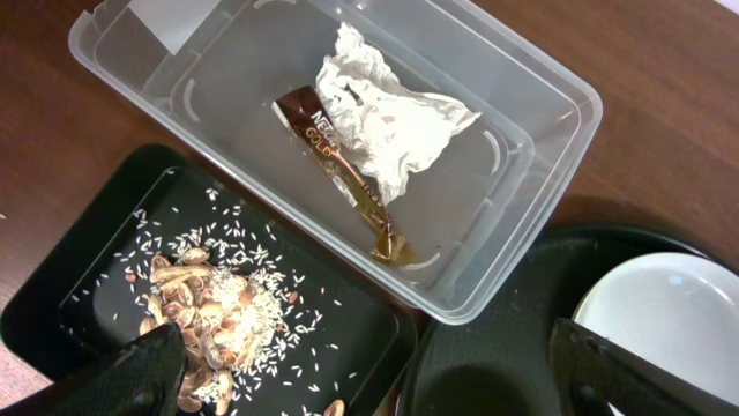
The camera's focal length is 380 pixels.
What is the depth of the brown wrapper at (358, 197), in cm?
31.7
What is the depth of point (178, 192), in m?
0.325
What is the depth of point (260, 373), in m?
0.309
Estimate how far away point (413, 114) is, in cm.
30.8
